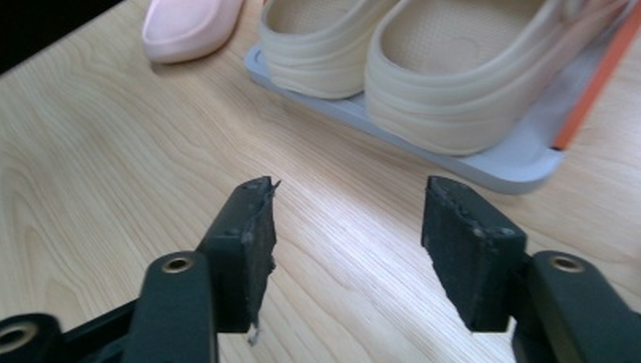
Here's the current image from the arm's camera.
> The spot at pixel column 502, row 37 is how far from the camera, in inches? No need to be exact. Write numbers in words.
Seven inches.
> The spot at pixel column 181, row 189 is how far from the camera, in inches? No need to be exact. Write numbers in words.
Nine inches.
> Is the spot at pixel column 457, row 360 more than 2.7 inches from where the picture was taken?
Yes.
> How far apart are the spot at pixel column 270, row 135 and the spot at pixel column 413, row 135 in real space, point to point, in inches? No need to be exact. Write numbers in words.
Four inches.
